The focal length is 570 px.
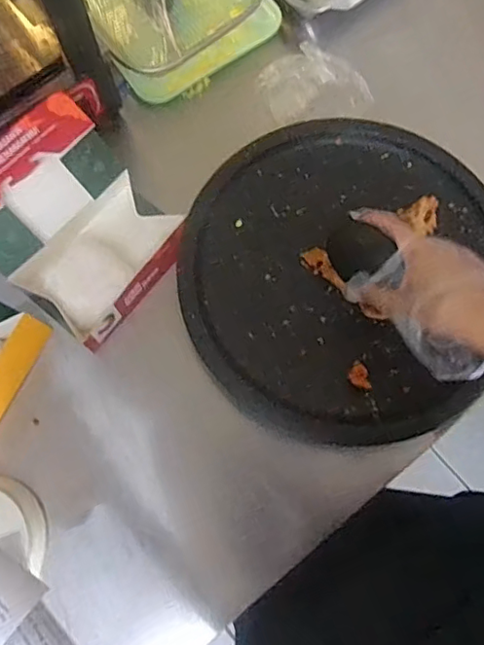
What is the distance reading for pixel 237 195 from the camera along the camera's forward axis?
0.618 metres

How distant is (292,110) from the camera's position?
2.191 feet

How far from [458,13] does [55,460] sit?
1.110 metres

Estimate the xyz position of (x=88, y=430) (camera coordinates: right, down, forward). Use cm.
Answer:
(-17.2, 11.9, 64.2)

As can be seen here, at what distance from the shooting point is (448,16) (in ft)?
3.644

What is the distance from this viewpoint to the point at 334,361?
58.1cm

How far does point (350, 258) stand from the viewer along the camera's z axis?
21.63 inches

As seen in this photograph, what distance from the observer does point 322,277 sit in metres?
0.603

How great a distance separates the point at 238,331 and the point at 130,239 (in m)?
0.164

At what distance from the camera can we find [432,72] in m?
1.195

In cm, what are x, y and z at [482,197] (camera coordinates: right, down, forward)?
(25.7, -13.5, 60.6)

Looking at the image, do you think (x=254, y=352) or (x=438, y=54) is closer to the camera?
(x=254, y=352)

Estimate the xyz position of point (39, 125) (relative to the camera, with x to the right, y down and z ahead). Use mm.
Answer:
(-206, -200, 551)

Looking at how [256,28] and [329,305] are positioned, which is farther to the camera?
[256,28]

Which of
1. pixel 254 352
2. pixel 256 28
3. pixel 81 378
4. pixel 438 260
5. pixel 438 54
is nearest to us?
pixel 438 260

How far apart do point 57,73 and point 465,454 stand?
1200 millimetres

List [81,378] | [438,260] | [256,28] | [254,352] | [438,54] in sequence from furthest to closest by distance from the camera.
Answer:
1. [438,54]
2. [256,28]
3. [81,378]
4. [254,352]
5. [438,260]

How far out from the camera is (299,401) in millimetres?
569

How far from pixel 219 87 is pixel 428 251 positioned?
42.9 cm

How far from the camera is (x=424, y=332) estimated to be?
1.655 feet

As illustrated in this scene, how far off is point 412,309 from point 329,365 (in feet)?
0.359

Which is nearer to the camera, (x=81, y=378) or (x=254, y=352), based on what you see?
(x=254, y=352)

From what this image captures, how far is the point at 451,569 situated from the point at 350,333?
23.2 cm
